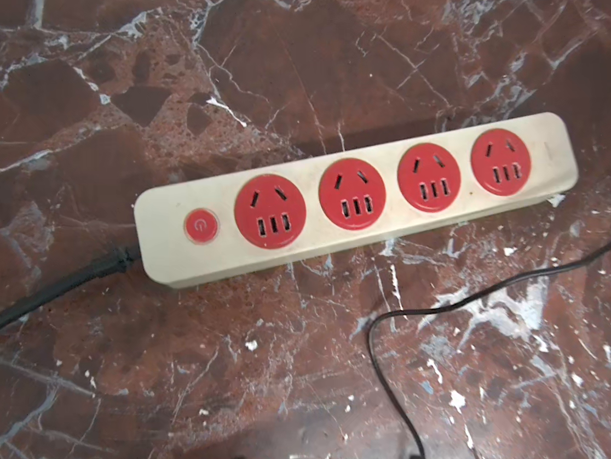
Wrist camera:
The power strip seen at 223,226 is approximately 49 mm in width.
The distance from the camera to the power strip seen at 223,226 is 188 mm.
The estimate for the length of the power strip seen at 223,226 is 249 mm.
